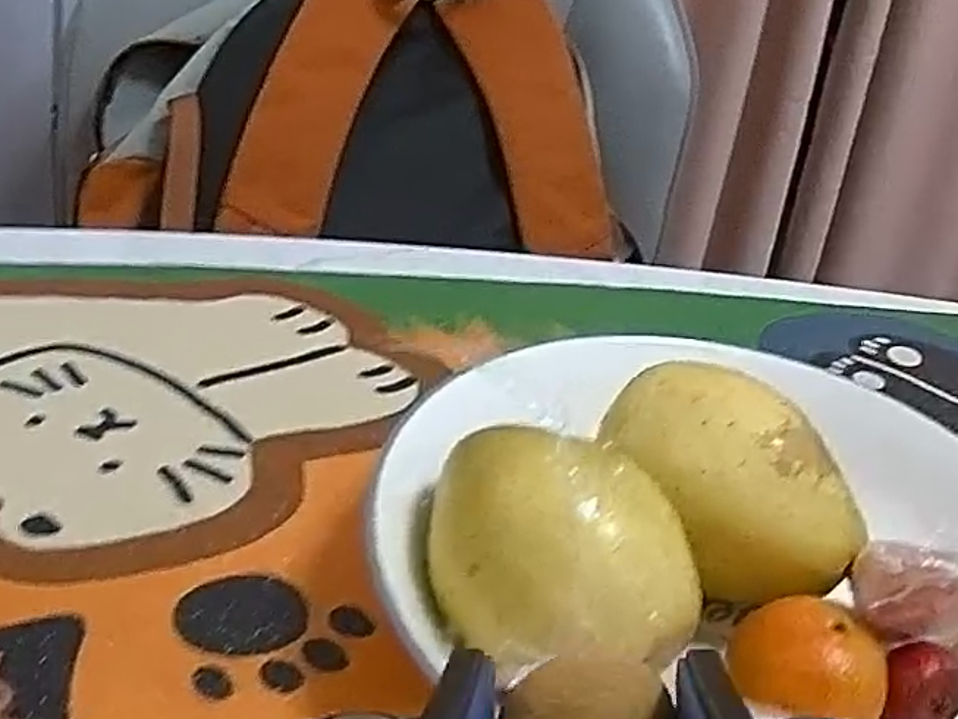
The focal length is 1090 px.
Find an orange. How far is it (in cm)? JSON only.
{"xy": [801, 653], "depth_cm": 25.2}
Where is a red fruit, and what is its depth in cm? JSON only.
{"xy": [923, 672], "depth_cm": 26.5}
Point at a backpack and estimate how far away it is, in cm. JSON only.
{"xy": [304, 110], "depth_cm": 67.0}
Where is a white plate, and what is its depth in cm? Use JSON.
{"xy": [923, 487], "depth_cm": 34.5}
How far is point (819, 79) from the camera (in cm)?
163.4
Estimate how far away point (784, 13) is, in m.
1.534
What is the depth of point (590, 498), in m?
0.250
